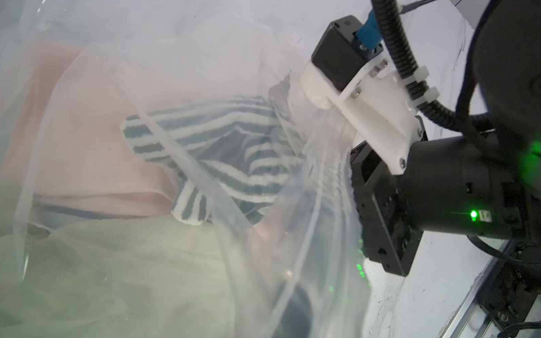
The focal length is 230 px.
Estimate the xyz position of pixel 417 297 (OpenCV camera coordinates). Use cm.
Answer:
(20.5, 16.8, 31.4)

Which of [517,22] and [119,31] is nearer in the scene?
[517,22]

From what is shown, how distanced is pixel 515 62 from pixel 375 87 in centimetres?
8.8

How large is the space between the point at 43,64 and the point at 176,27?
15.9 centimetres

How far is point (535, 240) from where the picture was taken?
0.105m

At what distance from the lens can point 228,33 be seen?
1.064ft

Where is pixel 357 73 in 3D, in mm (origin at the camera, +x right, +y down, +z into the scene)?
(52, -53, 131)

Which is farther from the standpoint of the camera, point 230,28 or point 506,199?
point 230,28

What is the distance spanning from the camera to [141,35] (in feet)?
0.996

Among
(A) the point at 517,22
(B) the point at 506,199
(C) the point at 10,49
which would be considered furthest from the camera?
(C) the point at 10,49

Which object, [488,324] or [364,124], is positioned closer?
[364,124]

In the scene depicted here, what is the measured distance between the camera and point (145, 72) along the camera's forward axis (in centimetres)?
29.7

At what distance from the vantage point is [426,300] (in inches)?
12.42

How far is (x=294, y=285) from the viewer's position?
26.0 centimetres

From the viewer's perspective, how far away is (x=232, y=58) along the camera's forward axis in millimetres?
320

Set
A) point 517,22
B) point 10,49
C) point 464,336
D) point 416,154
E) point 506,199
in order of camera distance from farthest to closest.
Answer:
point 464,336
point 10,49
point 416,154
point 506,199
point 517,22

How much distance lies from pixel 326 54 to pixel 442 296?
0.367 meters

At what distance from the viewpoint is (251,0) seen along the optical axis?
339mm

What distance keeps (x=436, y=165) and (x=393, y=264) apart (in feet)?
0.206

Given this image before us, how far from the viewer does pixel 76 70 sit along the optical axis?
0.284 meters

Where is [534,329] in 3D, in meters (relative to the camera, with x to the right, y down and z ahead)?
(0.400, 0.227, 0.331)

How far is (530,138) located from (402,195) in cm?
8.2

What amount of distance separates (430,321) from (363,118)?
32.9 centimetres
